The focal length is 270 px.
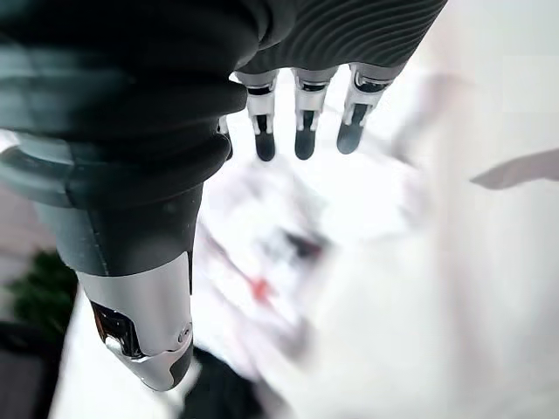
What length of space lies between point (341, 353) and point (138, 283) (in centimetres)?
24.0

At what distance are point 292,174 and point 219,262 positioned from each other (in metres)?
0.144

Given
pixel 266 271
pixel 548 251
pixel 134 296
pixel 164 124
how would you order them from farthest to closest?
pixel 266 271 → pixel 548 251 → pixel 134 296 → pixel 164 124

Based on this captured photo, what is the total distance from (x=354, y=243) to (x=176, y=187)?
0.223 m

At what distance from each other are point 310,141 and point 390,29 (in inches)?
3.17

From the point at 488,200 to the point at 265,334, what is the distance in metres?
0.235

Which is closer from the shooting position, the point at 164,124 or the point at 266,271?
the point at 164,124

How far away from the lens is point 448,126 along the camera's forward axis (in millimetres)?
229

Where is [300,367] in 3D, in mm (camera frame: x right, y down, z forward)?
(34, 146, 276)

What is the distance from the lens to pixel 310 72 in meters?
0.106

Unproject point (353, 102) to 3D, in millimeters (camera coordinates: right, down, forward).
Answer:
(43, -60, 137)

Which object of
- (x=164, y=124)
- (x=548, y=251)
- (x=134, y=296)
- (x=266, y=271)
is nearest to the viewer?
(x=164, y=124)

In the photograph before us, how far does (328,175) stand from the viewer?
0.934 ft

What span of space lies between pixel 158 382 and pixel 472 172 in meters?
0.252

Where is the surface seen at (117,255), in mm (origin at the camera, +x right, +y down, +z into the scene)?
(-34, 7, 63)

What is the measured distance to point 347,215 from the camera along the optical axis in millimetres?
262

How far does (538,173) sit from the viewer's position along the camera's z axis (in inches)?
7.84

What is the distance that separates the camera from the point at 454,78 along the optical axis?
23.7 centimetres

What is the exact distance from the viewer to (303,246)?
283 mm

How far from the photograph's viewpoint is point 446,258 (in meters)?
0.223

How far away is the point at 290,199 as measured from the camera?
308 millimetres

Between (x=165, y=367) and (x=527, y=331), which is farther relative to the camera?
(x=527, y=331)

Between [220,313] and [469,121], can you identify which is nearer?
[469,121]
